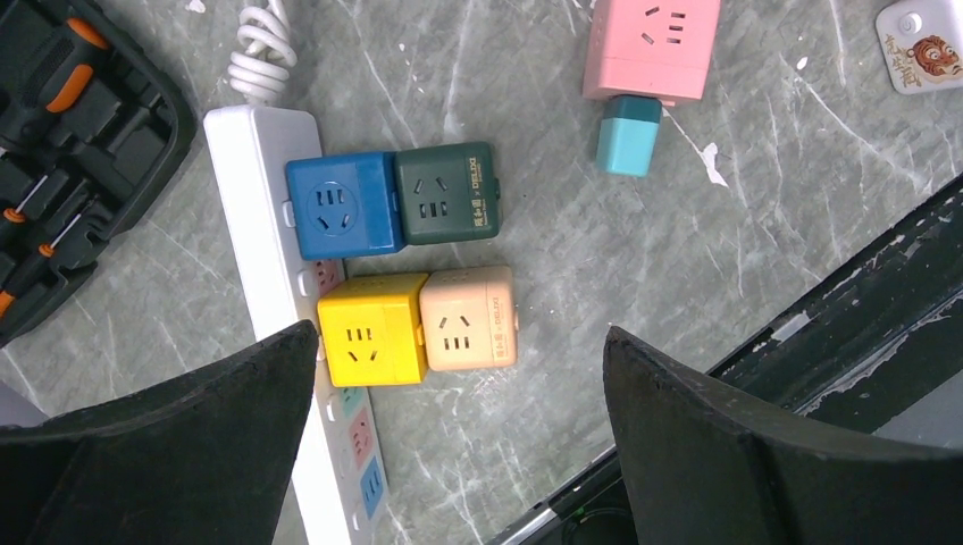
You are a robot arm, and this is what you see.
Starting from the centre of the picture, which direction leads toward the pink cube-shaped socket block located at column 653, row 34, left or right?

right

Ignoring the half of the frame that the teal plug is in, which half remains to look at, right or left?

left

Counting pixel columns from the left edge, does the teal plug come before the middle column?

no

